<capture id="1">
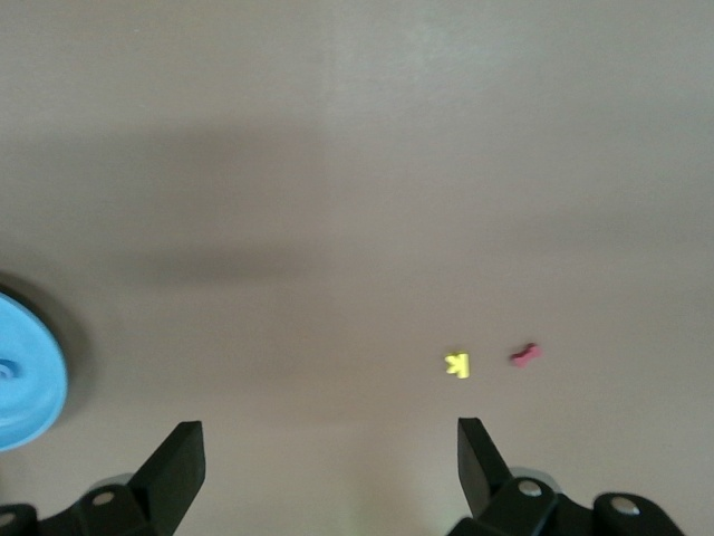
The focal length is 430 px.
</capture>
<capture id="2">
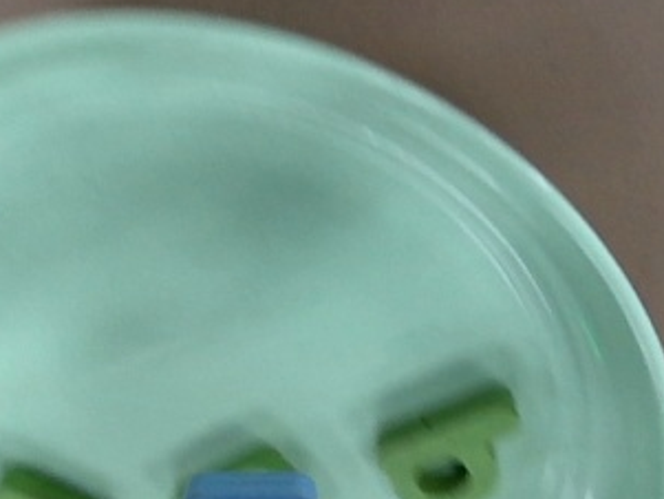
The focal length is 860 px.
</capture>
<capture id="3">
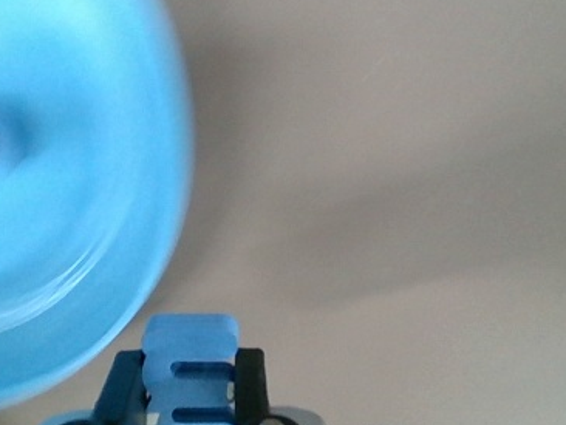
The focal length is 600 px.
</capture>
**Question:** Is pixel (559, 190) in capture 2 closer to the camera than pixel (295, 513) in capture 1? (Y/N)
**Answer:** Y

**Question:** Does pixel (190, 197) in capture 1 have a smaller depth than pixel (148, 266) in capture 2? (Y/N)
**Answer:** N

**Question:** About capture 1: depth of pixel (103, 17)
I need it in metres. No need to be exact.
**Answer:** 0.34 m

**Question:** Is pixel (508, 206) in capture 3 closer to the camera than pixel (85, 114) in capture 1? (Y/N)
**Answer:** Y

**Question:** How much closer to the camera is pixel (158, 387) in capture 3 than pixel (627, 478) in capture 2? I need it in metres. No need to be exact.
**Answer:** 0.03 m

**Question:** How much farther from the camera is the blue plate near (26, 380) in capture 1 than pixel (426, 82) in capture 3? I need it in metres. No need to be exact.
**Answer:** 0.25 m

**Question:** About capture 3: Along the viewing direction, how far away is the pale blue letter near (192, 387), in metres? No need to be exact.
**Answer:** 0.15 m

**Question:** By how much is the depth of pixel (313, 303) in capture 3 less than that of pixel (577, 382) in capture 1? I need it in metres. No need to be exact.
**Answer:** 0.31 m

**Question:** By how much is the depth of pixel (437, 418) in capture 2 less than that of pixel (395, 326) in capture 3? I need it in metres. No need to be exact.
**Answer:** 0.04 m

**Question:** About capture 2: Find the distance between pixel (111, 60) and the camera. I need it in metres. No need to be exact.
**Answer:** 0.16 m

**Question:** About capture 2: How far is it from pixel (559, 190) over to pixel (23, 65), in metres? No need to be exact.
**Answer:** 0.10 m

